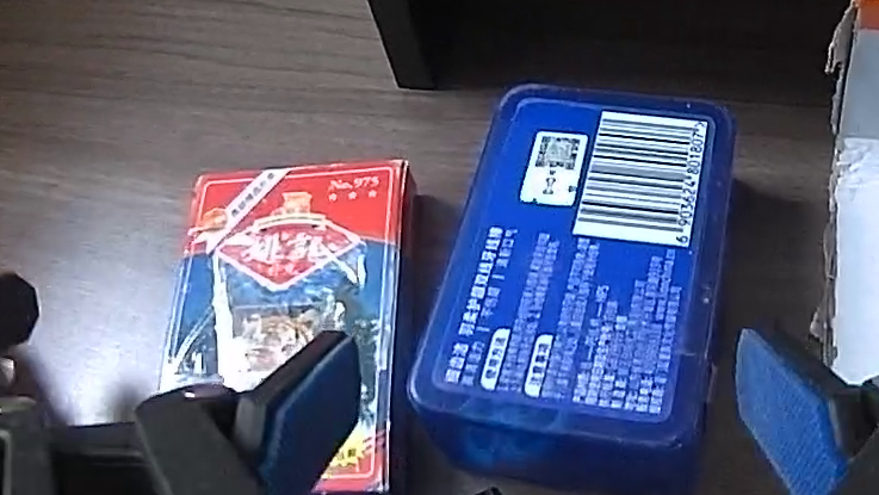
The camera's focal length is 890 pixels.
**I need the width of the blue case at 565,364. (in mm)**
~56 millimeters

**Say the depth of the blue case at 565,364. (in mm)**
~168 millimeters

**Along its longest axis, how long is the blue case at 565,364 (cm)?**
~9.0 centimeters

